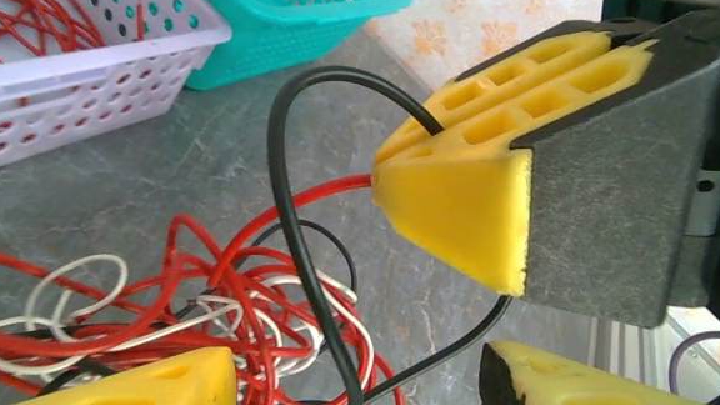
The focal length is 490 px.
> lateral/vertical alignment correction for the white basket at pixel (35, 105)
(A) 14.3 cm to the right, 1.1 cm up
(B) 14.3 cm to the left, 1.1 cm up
(B) 14.3 cm to the left, 1.1 cm up
